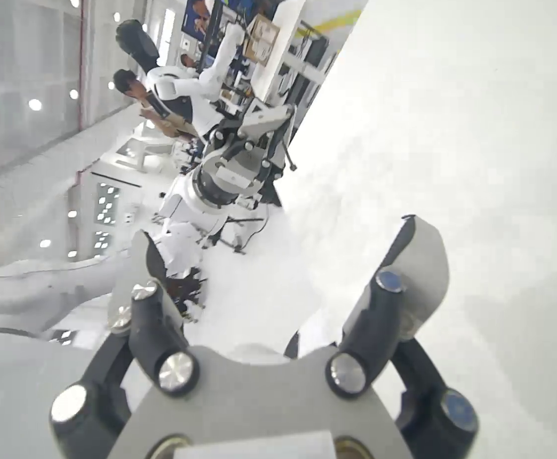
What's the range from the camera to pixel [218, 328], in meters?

approx. 2.90 meters

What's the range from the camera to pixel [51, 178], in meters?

approx. 4.09 meters

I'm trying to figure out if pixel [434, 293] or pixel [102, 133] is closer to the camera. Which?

pixel [434, 293]

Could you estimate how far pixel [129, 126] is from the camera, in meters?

approx. 4.94 meters

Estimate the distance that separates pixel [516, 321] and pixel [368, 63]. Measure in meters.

approx. 0.40 meters

